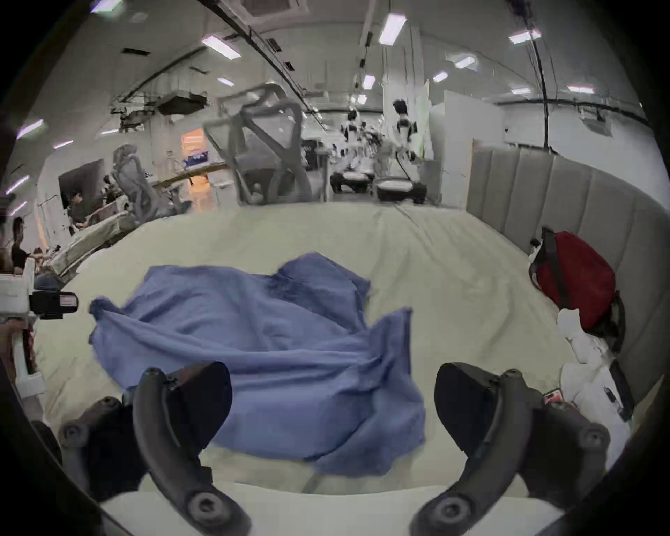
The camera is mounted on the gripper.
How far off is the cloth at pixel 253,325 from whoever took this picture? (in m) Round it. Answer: approx. 0.3 m
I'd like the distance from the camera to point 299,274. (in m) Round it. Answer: approx. 0.3 m
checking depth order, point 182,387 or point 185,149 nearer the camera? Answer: point 182,387
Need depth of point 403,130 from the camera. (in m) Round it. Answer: approx. 2.1 m
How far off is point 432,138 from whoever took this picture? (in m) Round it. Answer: approx. 2.6 m
